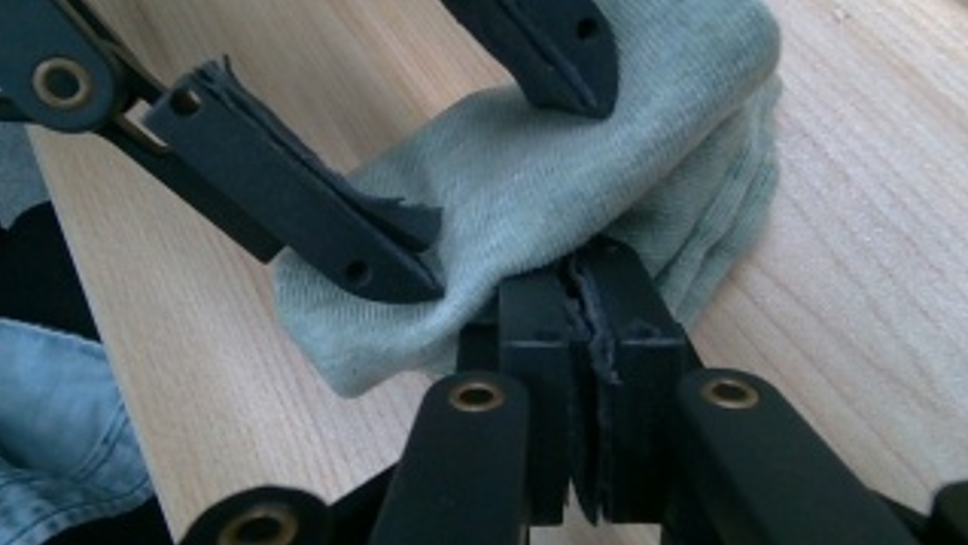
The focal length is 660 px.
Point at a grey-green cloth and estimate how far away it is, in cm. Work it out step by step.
Location: (655, 175)
Endpoints: (396, 373), (762, 7)
Apparent size = sqrt((762 - 396)**2 + (373 - 7)**2) = 518 px
Real size ~ 6.5 cm
Depth = focal length * real size / apparent size = 660 * 6.5 / 518 = 8.3 cm
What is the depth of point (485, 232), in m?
0.09
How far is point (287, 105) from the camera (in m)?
0.15
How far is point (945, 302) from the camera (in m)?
0.10
